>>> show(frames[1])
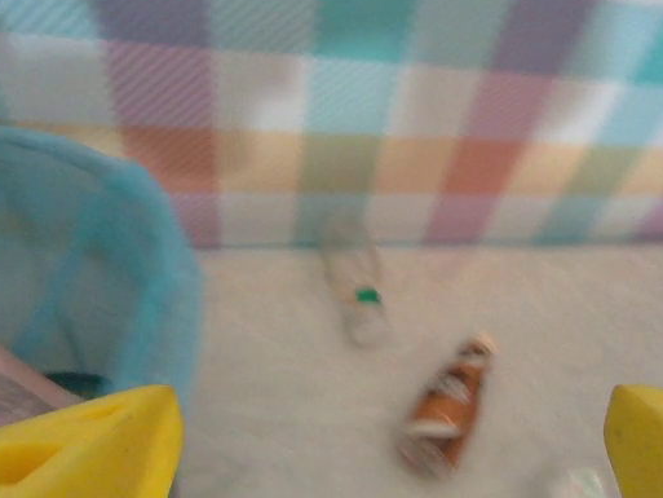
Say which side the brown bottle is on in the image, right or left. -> Right.
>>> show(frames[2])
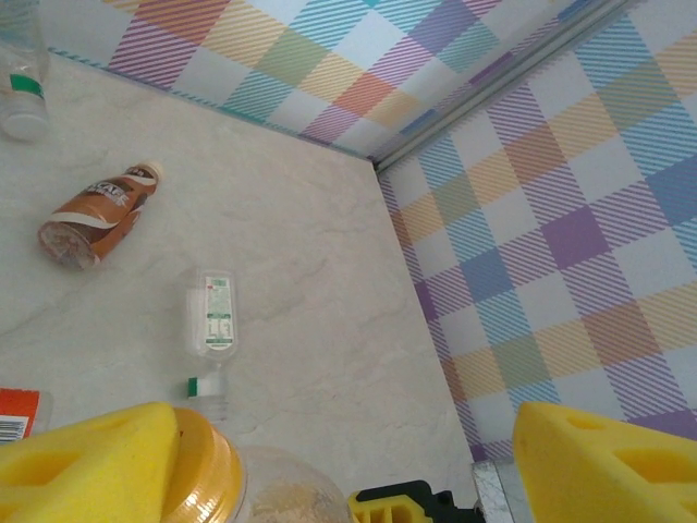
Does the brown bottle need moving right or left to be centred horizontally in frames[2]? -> Right.
